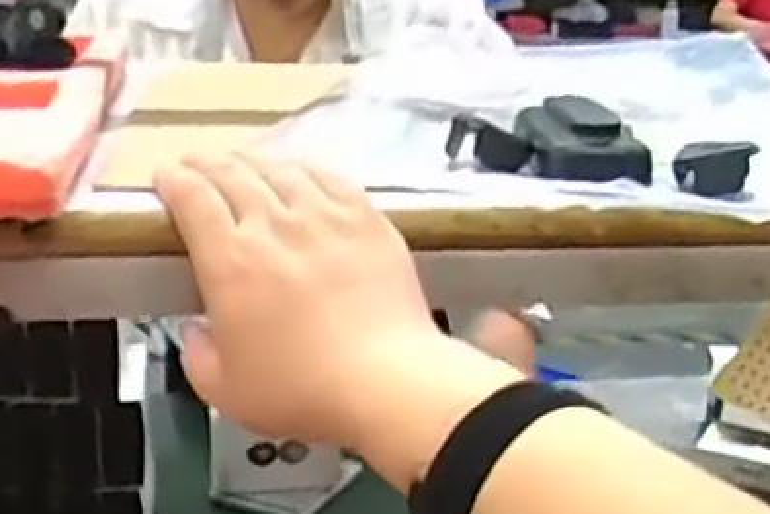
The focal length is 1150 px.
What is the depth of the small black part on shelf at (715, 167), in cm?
50.8
